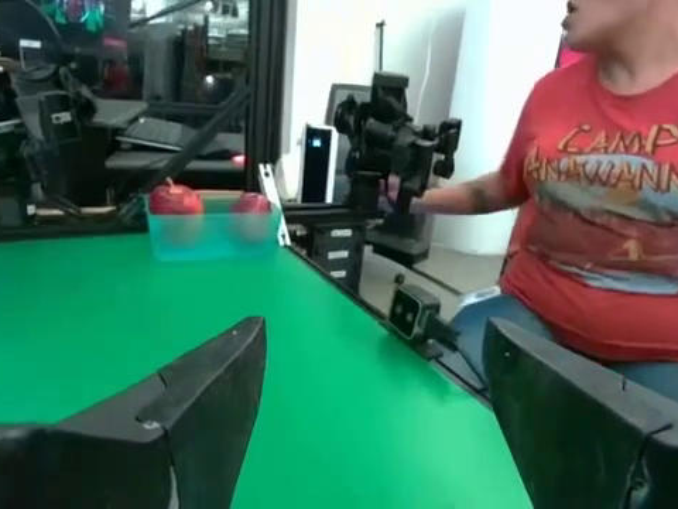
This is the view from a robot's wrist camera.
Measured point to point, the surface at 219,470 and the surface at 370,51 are 3.446 m apart.
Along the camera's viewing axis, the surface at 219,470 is 0.072 m out.
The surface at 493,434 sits 0.364 m from the camera.
